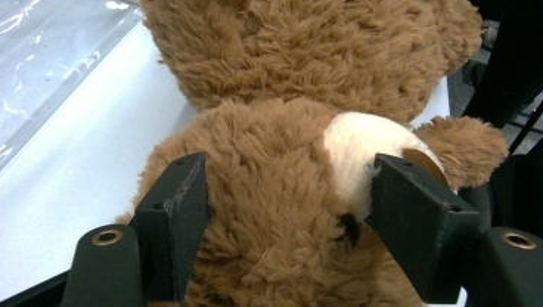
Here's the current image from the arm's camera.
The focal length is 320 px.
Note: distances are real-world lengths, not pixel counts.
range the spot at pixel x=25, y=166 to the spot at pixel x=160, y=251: 0.195 metres
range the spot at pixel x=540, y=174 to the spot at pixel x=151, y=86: 0.377 metres
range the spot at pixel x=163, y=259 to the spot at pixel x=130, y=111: 0.198 metres
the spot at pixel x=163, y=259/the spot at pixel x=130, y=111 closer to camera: the spot at pixel x=163, y=259
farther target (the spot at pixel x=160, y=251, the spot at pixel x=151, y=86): the spot at pixel x=151, y=86
